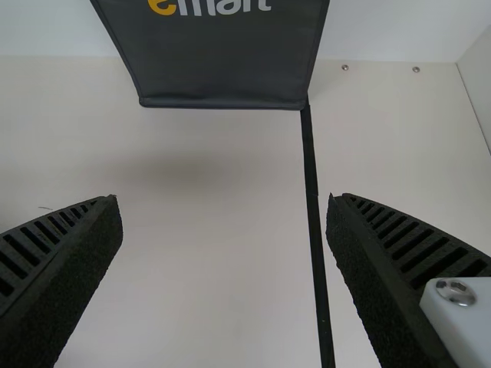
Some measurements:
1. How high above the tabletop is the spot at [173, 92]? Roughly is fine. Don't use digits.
thirty millimetres
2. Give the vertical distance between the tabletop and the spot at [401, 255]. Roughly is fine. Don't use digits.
three hundred fifty millimetres
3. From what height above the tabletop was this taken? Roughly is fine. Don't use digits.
four hundred thirty-two millimetres
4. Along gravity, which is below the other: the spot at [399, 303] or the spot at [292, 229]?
the spot at [292, 229]
